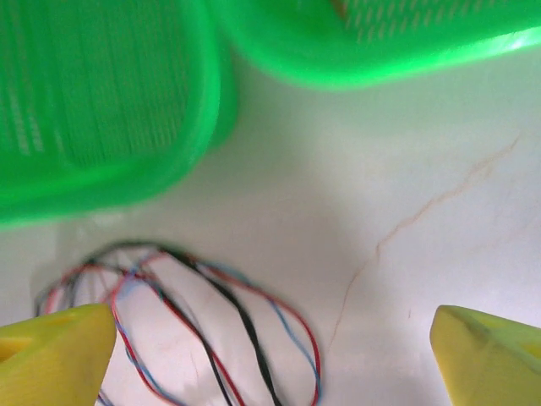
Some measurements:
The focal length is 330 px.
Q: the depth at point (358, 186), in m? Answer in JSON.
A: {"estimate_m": 0.222}
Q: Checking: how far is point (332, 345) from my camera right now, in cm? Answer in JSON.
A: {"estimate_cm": 23.8}
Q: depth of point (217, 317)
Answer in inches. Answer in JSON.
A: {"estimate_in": 10.7}
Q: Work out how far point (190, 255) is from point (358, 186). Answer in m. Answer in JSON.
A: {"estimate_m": 0.147}
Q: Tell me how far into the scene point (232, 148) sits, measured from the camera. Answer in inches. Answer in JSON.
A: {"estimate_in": 10.0}
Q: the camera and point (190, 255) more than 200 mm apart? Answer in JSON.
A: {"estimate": true}
